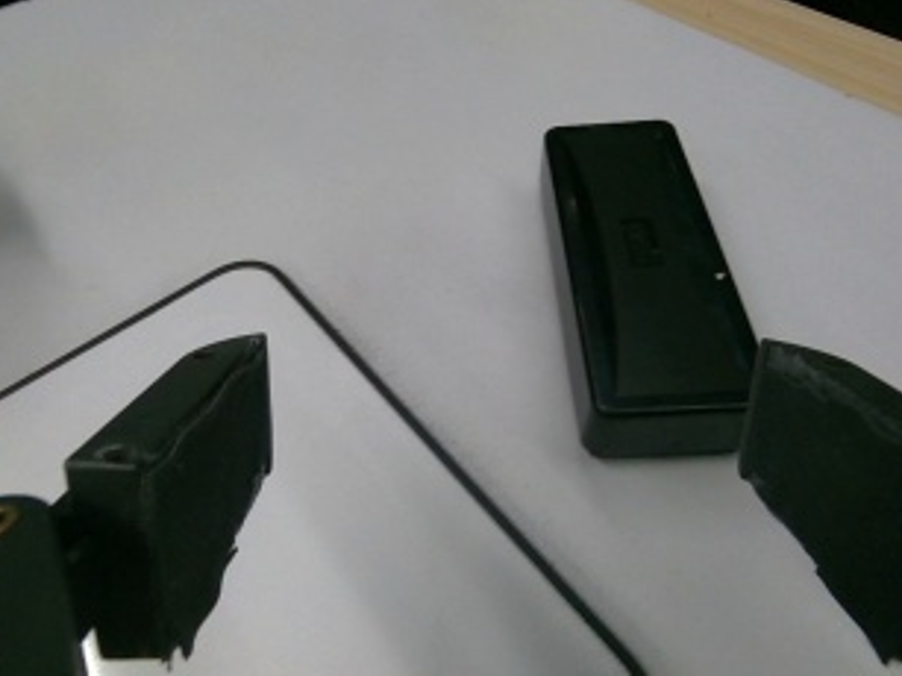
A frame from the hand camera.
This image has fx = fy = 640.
The breadth of the black eraser @ (656,330) is about five centimetres.
